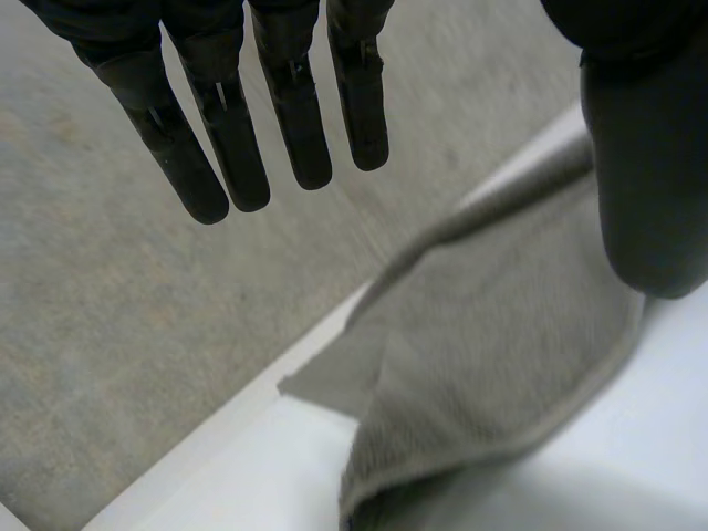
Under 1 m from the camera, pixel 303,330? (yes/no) Yes.
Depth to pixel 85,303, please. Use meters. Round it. 0.54
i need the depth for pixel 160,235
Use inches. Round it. 23
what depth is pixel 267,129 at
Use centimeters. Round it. 64
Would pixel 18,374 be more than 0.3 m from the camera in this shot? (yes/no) Yes.
